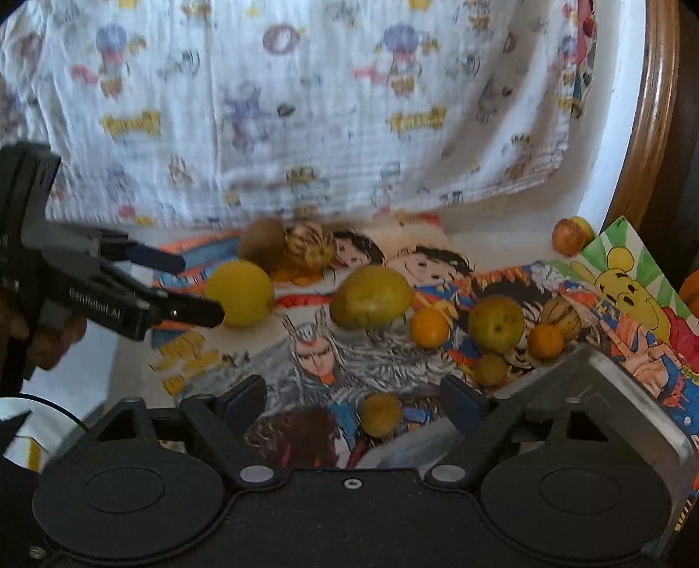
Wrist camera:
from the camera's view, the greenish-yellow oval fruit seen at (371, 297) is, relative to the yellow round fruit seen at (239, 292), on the right.
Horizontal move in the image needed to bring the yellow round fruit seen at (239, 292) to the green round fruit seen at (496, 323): right.
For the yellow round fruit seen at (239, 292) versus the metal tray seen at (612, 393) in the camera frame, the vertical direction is up.
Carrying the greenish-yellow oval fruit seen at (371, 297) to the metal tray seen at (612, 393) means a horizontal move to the right in the frame.
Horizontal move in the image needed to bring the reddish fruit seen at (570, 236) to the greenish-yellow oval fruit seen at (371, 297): left.
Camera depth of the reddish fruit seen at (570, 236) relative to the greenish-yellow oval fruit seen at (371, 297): farther.
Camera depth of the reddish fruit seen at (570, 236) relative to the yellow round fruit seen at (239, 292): farther.
